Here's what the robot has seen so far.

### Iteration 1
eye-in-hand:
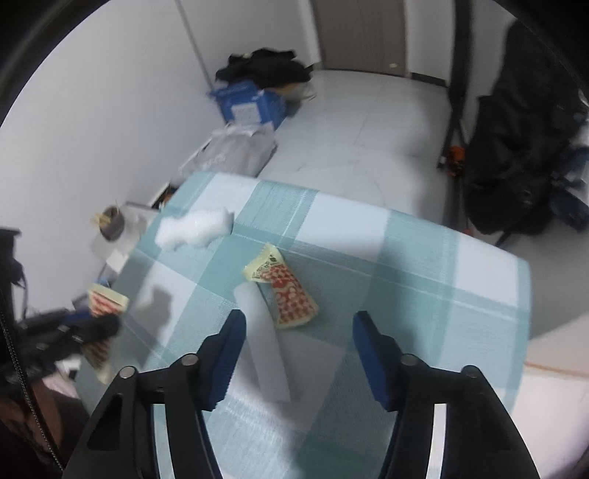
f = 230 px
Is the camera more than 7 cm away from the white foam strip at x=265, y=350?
yes
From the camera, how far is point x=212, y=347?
8.0 cm, roughly.
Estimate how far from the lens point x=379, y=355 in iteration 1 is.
7.7 cm, roughly.
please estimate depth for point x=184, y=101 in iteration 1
78.4 cm or so.

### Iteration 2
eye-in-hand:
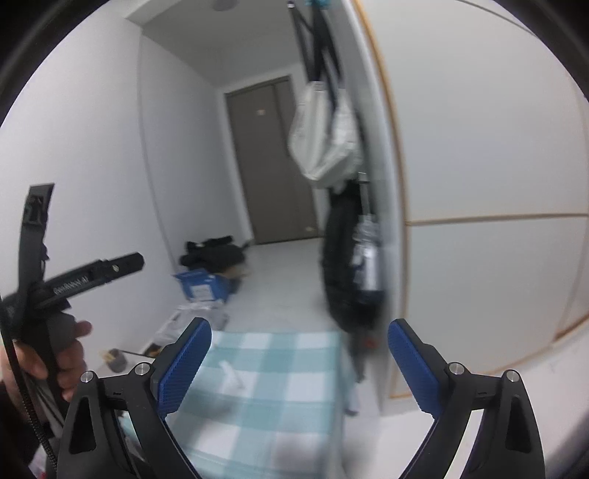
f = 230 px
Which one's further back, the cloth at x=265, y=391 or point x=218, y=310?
That's point x=218, y=310.
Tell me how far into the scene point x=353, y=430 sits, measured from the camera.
It's about 60.2 cm away.
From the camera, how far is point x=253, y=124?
Roughly 231.2 cm from the viewpoint.
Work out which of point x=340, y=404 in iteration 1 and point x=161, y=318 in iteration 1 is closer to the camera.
It looks like point x=340, y=404 in iteration 1 is nearer.
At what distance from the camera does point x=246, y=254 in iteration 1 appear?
It's 20.8 cm away.
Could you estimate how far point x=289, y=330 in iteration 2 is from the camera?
121.2 cm.
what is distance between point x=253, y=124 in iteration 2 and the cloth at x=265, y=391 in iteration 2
About 267.9 cm.
